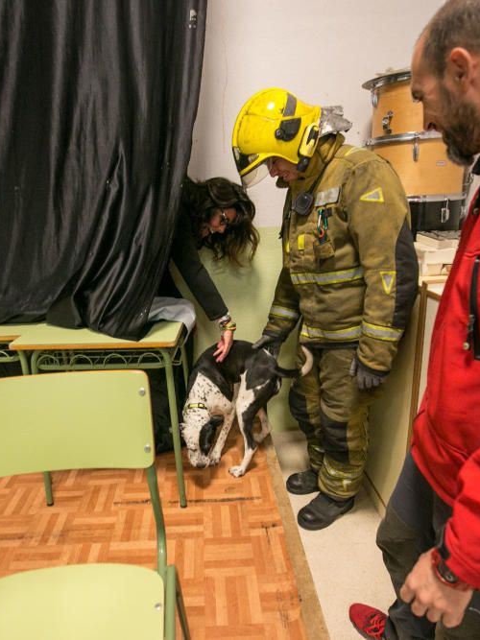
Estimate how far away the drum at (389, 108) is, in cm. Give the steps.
Edge pixels: (388, 72), (398, 135)
True size ~ 23.9 cm
Size in the image = sqrt((398 - 388)**2 + (135 - 72)**2) = 64 px
Focal length ~ 420 px
Distance from the camera = focal length * true size / size in the image = 420 * 23.9 / 64 = 156.8 cm
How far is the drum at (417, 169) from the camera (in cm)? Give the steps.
Edge pixels: (367, 141), (463, 196)
True size ~ 41.2 cm
Size in the image = sqrt((463 - 367)**2 + (196 - 141)**2) = 111 px
Distance from the camera = focal length * true size / size in the image = 420 * 41.2 / 111 = 155.9 cm
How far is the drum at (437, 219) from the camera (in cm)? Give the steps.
Edge pixels: (410, 217), (463, 212)
True size ~ 21.8 cm
Size in the image = sqrt((463 - 410)**2 + (217 - 212)**2) = 53 px
Distance from the camera = focal length * true size / size in the image = 420 * 21.8 / 53 = 172.8 cm
